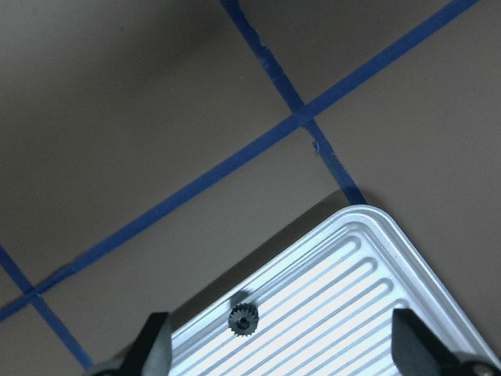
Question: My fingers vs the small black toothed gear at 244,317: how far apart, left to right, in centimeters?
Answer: Should be 1.7 centimeters to the left.

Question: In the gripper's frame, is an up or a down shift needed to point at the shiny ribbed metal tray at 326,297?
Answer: Shift down.

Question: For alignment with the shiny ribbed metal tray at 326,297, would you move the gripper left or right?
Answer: Right for the shiny ribbed metal tray at 326,297.

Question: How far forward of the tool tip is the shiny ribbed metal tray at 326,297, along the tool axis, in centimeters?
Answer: It's 10.2 centimeters.

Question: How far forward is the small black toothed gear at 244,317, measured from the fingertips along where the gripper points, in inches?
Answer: Around 3.8 inches forward.

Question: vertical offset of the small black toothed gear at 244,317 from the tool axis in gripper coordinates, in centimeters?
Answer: Move the gripper 4.6 centimeters down.

